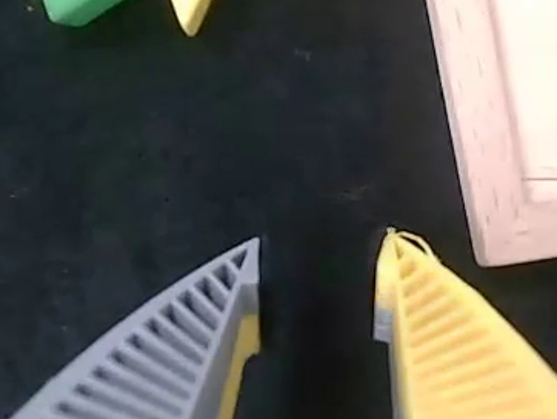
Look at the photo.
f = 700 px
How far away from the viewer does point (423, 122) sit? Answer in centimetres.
13

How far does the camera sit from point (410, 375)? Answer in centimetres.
10

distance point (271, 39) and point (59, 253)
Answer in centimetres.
6

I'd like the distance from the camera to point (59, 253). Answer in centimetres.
14

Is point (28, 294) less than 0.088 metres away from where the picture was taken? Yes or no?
No

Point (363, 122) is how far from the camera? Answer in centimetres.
14

